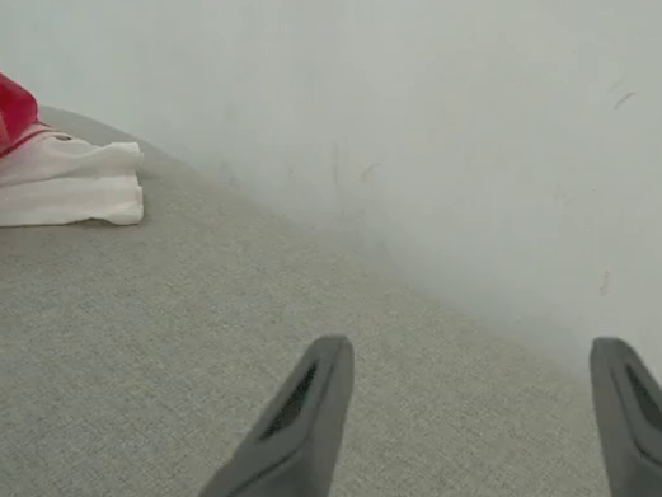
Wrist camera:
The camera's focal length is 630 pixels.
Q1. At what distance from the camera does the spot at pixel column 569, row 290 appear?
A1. 43.4 centimeters

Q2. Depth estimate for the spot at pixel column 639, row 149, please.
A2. 36.2 centimeters

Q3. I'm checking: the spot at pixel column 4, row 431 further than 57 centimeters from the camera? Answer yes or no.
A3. no

